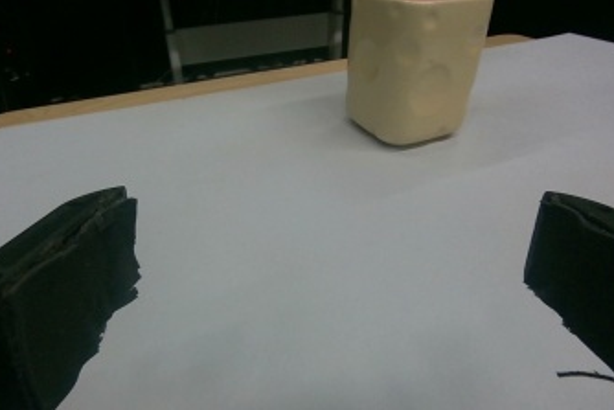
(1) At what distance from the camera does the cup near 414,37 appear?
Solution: 26.9 centimetres or so.
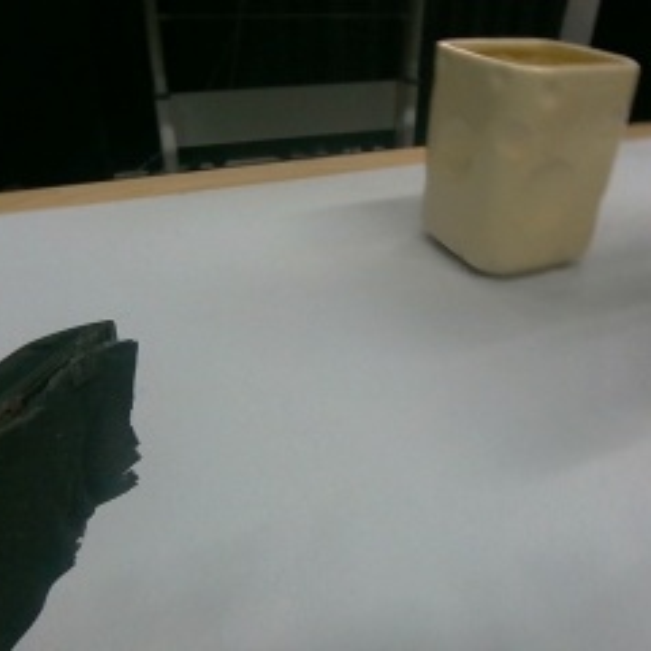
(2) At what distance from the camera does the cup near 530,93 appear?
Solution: 26.9 centimetres or so.
